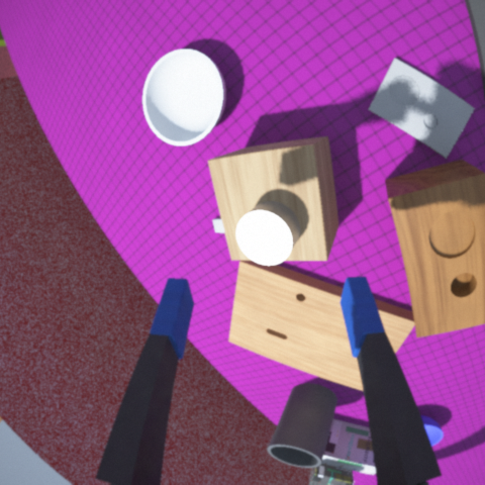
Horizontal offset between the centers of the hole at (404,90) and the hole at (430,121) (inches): 1.1 in
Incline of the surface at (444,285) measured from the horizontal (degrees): 0 deg
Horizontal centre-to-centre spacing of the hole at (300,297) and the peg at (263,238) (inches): 3.5 in
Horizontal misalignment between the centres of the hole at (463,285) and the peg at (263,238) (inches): 5.5 in
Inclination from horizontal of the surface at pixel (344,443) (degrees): 90 deg
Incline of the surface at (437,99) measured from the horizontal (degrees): 0 deg
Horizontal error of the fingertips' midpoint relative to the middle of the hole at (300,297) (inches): 3.5 in
